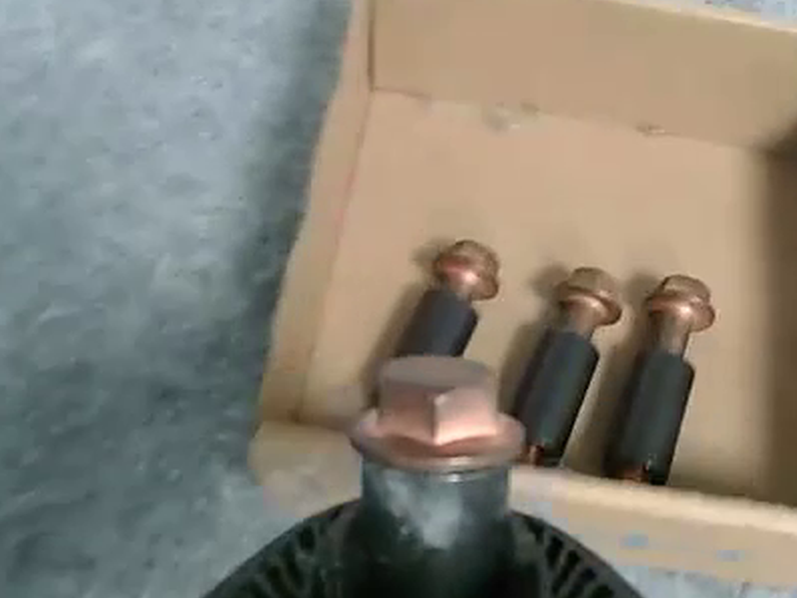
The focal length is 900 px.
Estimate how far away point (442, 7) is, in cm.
26.8
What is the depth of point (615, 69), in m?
0.282
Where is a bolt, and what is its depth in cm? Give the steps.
Pixel: (681, 312)
Opposite edges: (654, 334), (704, 285)
Span in pixels = √((704 - 654)² + (334 - 285)²) = 70 px
True span ≈ 2.0 cm
Distance from the camera = focal length · true span / span in pixels = 900 · 2.0 / 70 = 25.7 cm
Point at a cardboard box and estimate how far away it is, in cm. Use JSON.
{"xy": [565, 125], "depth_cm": 30.2}
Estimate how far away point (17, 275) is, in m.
0.257
